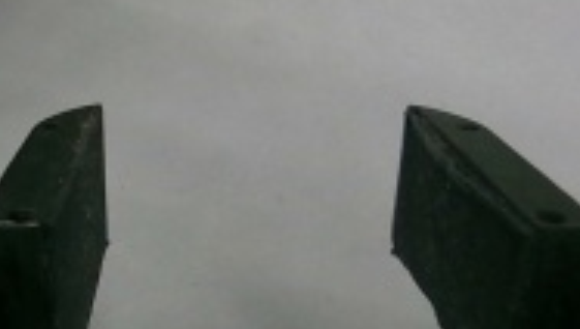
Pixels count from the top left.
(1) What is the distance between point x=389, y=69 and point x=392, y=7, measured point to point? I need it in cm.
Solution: The distance of point x=389, y=69 from point x=392, y=7 is about 2.4 centimetres.
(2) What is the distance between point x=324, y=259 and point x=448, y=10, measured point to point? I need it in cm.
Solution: The distance of point x=324, y=259 from point x=448, y=10 is about 8.7 centimetres.
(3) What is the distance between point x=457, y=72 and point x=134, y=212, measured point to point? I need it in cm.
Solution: The distance of point x=457, y=72 from point x=134, y=212 is about 9.1 centimetres.
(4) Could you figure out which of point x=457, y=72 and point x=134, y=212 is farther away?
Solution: Seen from the camera, of point x=457, y=72 and point x=134, y=212 the further one is point x=457, y=72.
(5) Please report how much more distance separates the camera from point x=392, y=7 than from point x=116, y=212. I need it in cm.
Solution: Depth-wise, point x=392, y=7 exceeds point x=116, y=212 by 4.9 centimetres.
